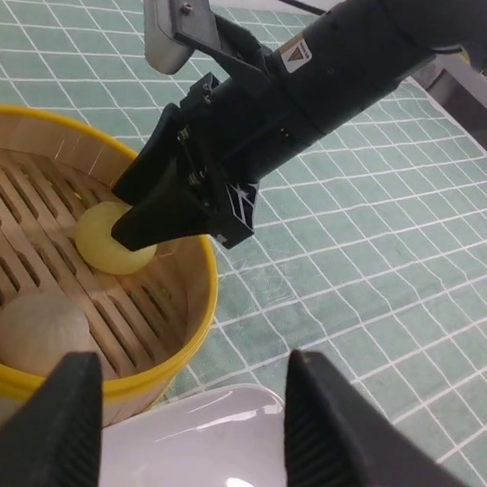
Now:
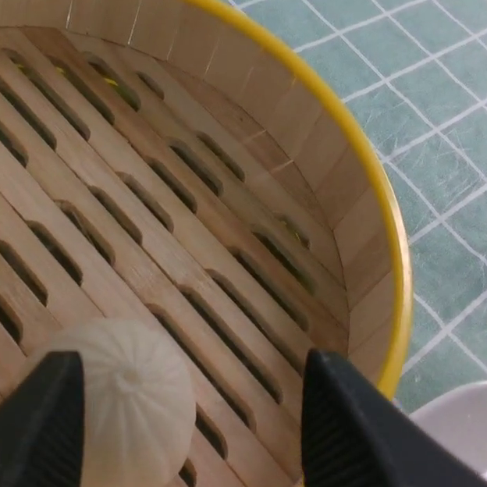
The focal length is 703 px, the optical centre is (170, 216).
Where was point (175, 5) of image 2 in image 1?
[118, 156]
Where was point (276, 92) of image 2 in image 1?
hidden
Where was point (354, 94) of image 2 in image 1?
hidden
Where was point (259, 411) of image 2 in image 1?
[123, 367]
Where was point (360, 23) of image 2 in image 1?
hidden
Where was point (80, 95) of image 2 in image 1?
[56, 194]
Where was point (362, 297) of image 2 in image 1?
[191, 324]
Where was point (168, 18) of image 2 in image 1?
[113, 162]
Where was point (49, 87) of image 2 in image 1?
[39, 187]
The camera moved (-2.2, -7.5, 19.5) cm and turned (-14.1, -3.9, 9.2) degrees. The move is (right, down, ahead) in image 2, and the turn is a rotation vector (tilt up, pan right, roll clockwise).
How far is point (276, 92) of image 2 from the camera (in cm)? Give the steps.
Match in image 1: hidden, so can't triangulate
Depth by eye ~ 28.1 cm
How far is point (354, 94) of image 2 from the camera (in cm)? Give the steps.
Match in image 1: hidden, so can't triangulate
Depth by eye ~ 36.5 cm
